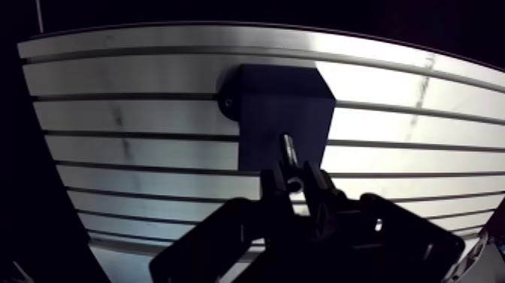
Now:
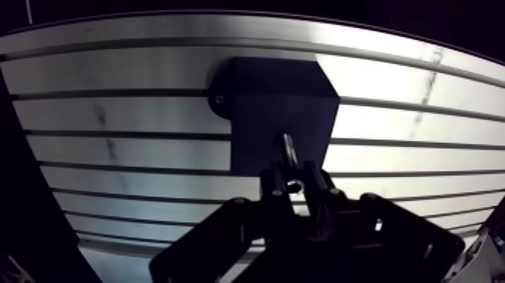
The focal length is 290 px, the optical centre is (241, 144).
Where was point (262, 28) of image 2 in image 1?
[267, 38]
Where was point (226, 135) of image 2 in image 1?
[235, 136]
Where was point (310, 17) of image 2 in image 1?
[310, 28]
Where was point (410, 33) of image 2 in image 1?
[403, 41]
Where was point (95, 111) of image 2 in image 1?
[113, 113]
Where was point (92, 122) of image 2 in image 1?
[109, 123]
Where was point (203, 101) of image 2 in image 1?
[213, 104]
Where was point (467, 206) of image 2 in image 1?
[466, 208]
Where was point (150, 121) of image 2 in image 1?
[164, 123]
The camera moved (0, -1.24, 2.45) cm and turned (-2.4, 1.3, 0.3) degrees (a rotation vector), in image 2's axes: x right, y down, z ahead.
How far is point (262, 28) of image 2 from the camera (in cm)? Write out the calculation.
In image 1: (267, 38)
Lens distortion: too large to triangulate
Depth by eye ~ 22.6 cm
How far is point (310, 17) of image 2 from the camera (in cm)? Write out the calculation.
In image 1: (310, 28)
Lens distortion: too large to triangulate
Depth by eye ~ 22.4 cm
